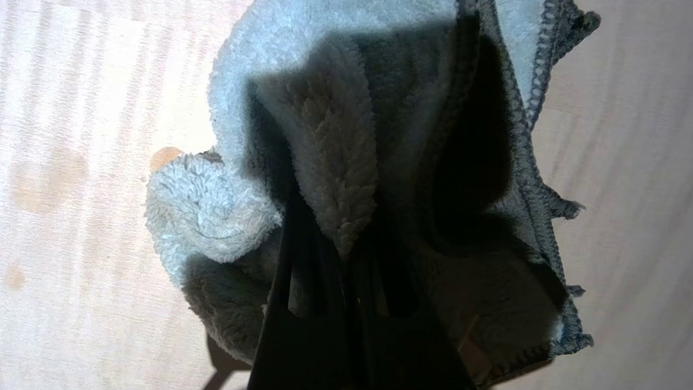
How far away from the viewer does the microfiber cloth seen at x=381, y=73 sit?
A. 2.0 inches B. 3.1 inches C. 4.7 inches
C
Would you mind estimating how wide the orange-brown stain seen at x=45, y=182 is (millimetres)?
16 millimetres.
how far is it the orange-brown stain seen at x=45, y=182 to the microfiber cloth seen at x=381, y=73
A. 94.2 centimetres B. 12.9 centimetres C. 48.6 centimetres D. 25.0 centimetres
B
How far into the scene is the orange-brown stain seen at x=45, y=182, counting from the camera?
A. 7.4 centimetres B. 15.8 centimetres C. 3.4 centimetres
B
